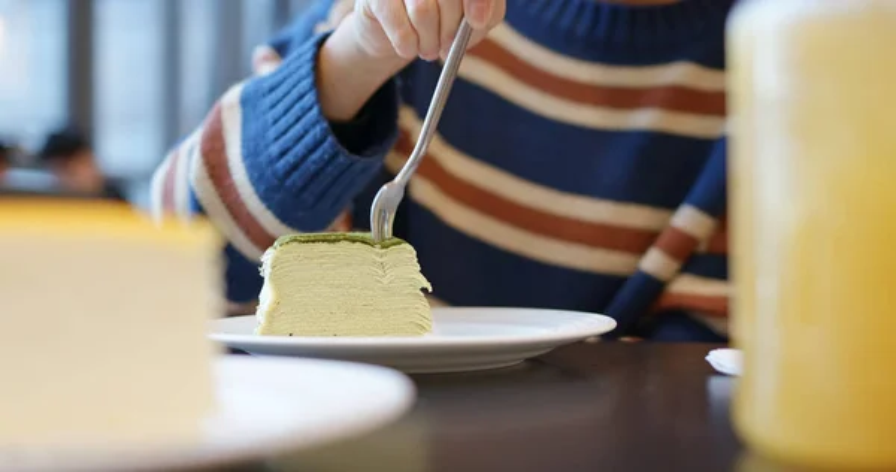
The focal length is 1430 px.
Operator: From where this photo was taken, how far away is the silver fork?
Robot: ~0.833 m
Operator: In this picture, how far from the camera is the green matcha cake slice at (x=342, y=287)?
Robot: ~0.726 m
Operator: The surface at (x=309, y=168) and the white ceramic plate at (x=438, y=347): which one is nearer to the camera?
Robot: The white ceramic plate at (x=438, y=347)
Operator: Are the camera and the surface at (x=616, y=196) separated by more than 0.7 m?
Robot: Yes
